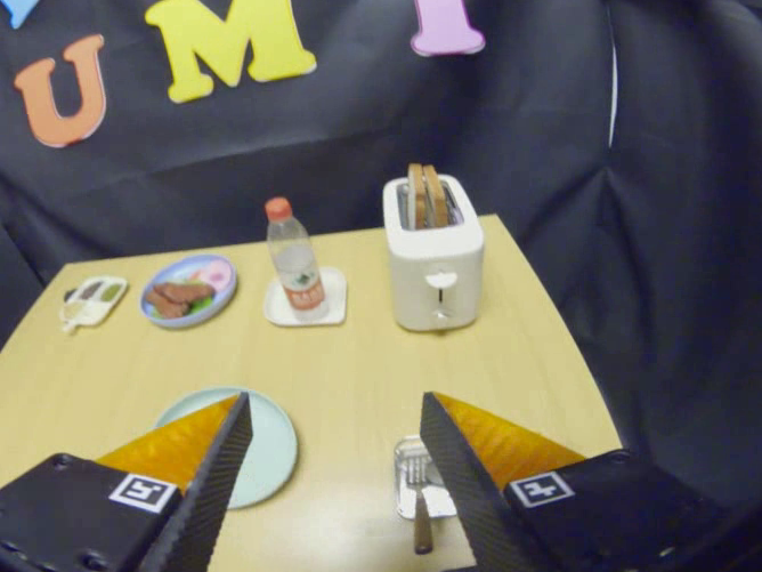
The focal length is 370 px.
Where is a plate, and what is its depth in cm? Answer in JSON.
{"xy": [199, 267], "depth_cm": 72.7}
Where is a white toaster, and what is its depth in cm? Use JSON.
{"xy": [437, 254], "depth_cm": 42.2}
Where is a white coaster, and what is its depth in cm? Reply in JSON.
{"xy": [280, 313], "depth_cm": 58.9}
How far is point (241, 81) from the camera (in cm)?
71.5
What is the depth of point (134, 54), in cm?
65.4
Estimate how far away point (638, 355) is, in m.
0.645
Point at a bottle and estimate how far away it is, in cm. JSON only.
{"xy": [290, 248], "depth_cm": 49.3}
